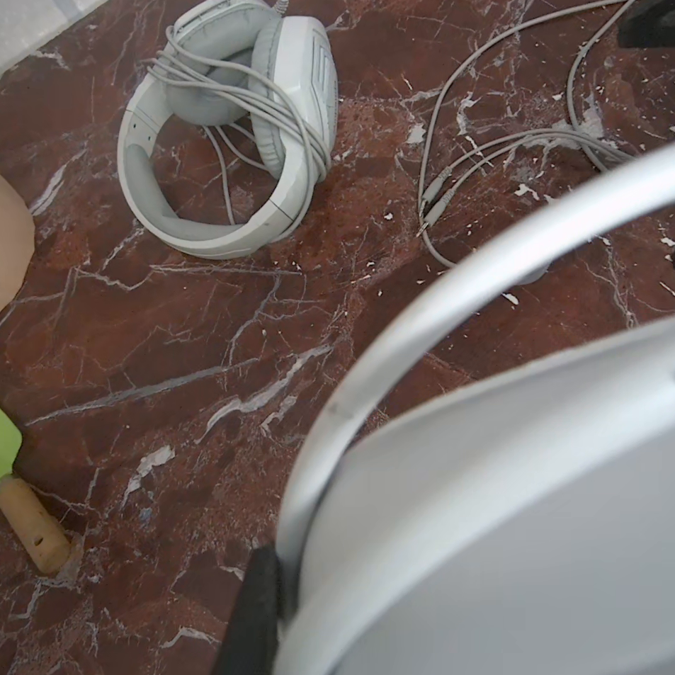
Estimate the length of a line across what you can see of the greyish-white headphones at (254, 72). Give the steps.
True size: about 15.6 cm
Endpoints: (169, 27), (336, 115)
Apparent size = sqrt((336 - 169)^2 + (115 - 27)^2) = 189 px
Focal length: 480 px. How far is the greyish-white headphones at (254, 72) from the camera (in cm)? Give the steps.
Depth = focal length * true size / apparent size = 480 * 15.6 / 189 = 39.6 cm
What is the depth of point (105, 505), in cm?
37.4
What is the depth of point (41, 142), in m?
0.508
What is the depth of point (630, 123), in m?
0.384
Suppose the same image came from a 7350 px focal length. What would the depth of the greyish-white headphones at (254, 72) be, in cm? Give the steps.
Depth = focal length * true size / apparent size = 7350 * 15.6 / 189 = 606.7 cm
